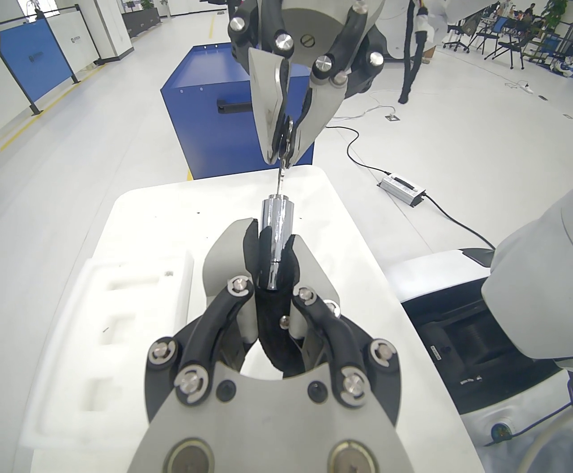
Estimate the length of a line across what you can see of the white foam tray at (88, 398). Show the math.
Physical size ≈ 28.4 cm
Edge pixels: (74, 448), (143, 261)
Apparent size = sqrt((143 - 74)^2 + (448 - 261)^2) = 199 px
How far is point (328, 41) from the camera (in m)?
0.114
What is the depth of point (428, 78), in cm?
298.5
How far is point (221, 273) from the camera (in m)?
0.094
